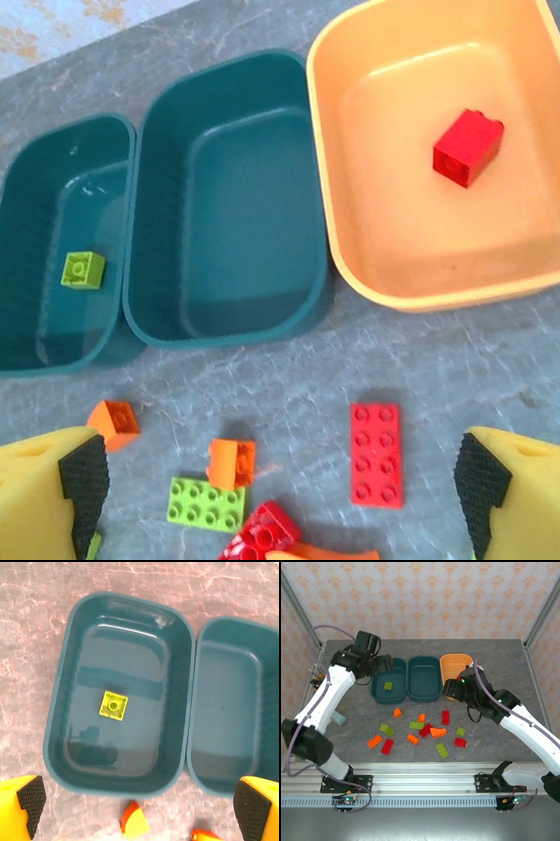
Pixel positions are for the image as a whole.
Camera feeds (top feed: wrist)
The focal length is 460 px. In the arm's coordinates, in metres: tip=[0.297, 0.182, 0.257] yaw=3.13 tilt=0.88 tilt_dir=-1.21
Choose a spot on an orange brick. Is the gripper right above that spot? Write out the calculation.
Orange brick: pixel (231, 461)
Where the gripper would land: (425, 445)
Error right in the image ≈ -0.127 m
Error up in the image ≈ -0.011 m
Image right, in the arm's axes = (cos(yaw), sin(yaw)) = (cos(3.13), sin(3.13)) = (-1.000, 0.012)
Image up, in the arm's axes = (-sin(yaw), cos(yaw)) = (-0.012, -1.000)
Move = error right × image right + error up × image up = -0.127 × (-1.000, 0.012) + (-0.011) × (-0.012, -1.000) = (0.127, 0.009) m
New position = tip + move = (0.297, 0.182) + (0.127, 0.009) = (0.424, 0.191) m
Distance to move = √(0.127² + 0.009²) = 0.127 m
Lined up (within 0.02 m)? 0.127 ≥ 0.02, so no
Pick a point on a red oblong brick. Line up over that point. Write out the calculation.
Red oblong brick: pixel (375, 454)
Where the gripper would land: (425, 445)
Error right in the image ≈ -0.029 m
Error up in the image ≈ -0.006 m
Image right, in the arm's axes = (cos(yaw), sin(yaw)) = (cos(3.13), sin(3.13)) = (-1.000, 0.012)
Image up, in the arm's axes = (-sin(yaw), cos(yaw)) = (-0.012, -1.000)
Move = error right × image right + error up × image up = -0.029 × (-1.000, 0.012) + (-0.006) × (-0.012, -1.000) = (0.029, 0.006) m
New position = tip + move = (0.297, 0.182) + (0.029, 0.006) = (0.326, 0.188) m
Distance to move = √(0.029² + 0.006²) = 0.030 m
Already lined up (within 0.02 m)? 0.030 ≥ 0.02, so no
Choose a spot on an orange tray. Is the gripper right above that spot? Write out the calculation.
Orange tray: pixel (508, 234)
Where the gripper would land: (425, 445)
Error right in the image ≈ 0.071 m
Error up in the image ≈ 0.139 m
Image right, in the arm's axes = (cos(yaw), sin(yaw)) = (cos(3.13), sin(3.13)) = (-1.000, 0.012)
Image up, in the arm's axes = (-sin(yaw), cos(yaw)) = (-0.012, -1.000)
Move = error right × image right + error up × image up = 0.071 × (-1.000, 0.012) + 0.139 × (-0.012, -1.000) = (-0.073, -0.138) m
New position = tip + move = (0.297, 0.182) + (-0.073, -0.138) = (0.224, 0.044) m
Distance to move = √((-0.073)² + (-0.138)²) = 0.156 m
Lined up (within 0.02 m)? 0.156 ≥ 0.02, so no
